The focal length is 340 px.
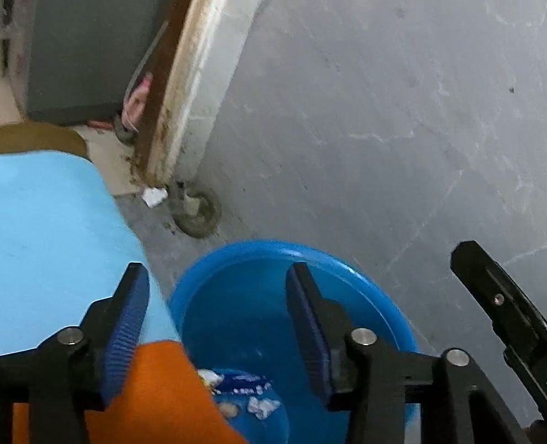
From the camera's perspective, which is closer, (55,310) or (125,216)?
(55,310)

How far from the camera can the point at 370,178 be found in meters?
0.622

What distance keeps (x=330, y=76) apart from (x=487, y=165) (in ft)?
1.155

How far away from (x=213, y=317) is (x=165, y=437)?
1.006 ft

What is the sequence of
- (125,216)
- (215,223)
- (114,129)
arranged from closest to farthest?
(125,216)
(215,223)
(114,129)

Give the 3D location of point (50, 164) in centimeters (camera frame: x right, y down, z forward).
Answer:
(-14.0, -3.4, 17.7)

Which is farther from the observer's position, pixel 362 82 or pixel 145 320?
pixel 362 82

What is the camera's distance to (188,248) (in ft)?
2.898

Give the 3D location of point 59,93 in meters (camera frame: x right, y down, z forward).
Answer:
(-0.683, -0.409, 0.869)

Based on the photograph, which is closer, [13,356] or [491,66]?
[13,356]

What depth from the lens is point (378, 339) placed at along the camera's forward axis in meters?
0.081

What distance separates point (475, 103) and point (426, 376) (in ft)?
1.719

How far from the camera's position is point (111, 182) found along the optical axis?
91.9 centimetres

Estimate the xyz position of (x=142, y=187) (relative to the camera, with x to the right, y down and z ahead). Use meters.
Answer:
(-0.395, -0.102, 0.959)

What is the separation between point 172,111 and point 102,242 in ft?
2.475

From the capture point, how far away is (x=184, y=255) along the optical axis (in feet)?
2.832

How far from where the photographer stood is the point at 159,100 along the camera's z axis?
824 millimetres

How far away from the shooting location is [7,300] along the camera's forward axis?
0.367ft

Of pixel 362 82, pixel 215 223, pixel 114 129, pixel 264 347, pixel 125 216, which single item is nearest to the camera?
pixel 264 347

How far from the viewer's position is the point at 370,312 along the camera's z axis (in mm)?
387

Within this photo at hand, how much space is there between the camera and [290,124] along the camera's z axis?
0.727m

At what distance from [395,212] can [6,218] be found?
590 millimetres

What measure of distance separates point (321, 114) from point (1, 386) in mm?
682
